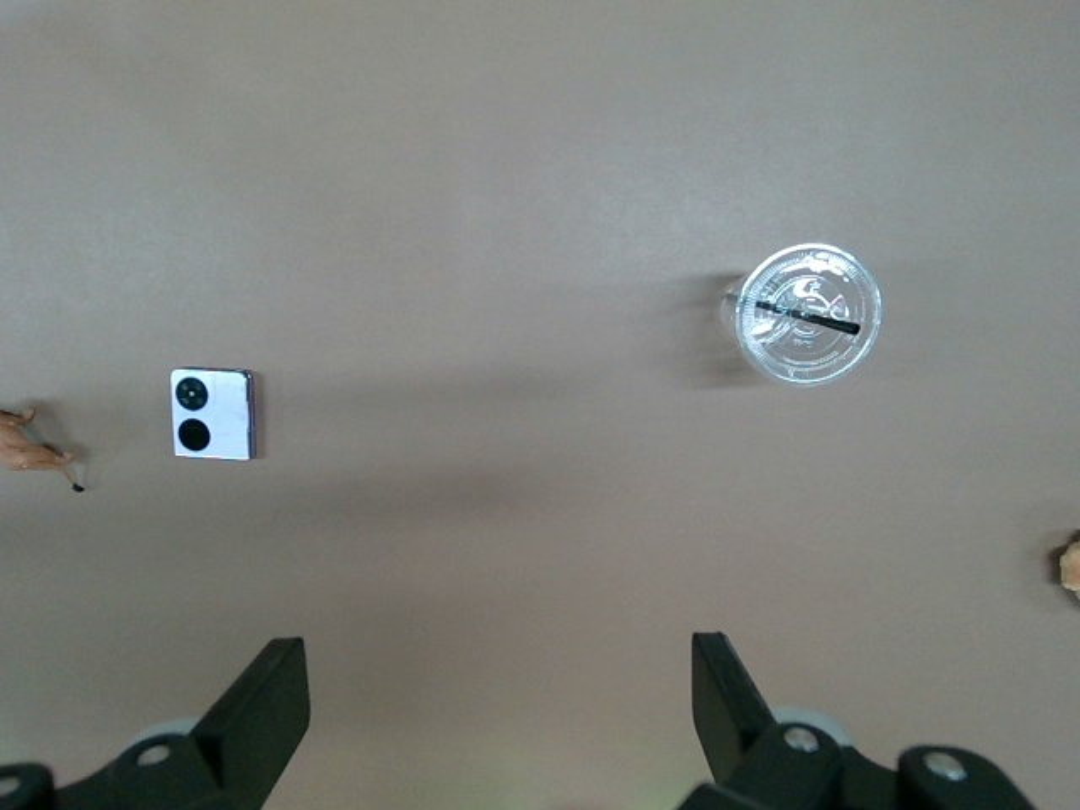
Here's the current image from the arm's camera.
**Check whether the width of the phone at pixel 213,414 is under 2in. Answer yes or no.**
No.

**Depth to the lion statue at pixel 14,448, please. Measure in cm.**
61.4cm.

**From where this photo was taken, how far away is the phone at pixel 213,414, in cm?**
61.4cm.

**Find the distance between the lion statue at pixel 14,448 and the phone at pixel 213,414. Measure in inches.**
7.6in.

